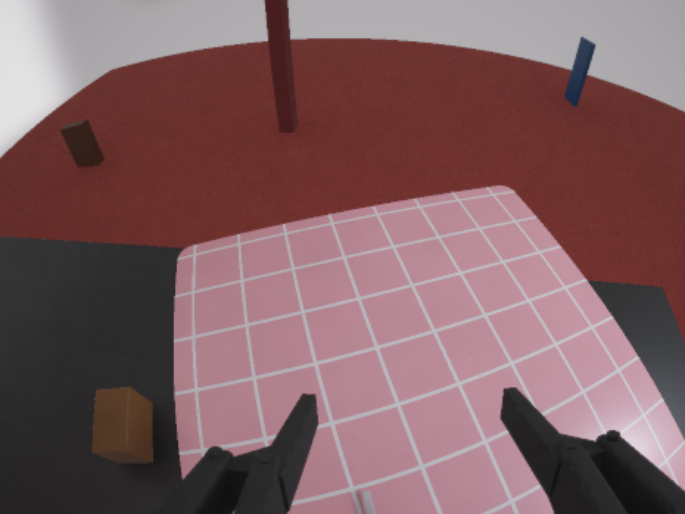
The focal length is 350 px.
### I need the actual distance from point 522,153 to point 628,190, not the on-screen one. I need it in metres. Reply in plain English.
Between point 522,153 and point 628,190, the distance is 0.75 m.

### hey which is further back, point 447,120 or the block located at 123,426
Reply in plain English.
In terms of distance to the camera, between point 447,120 and the block located at 123,426 the larger belongs to point 447,120.

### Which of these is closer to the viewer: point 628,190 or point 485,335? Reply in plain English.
Of point 628,190 and point 485,335, the lower depth value goes to point 485,335.

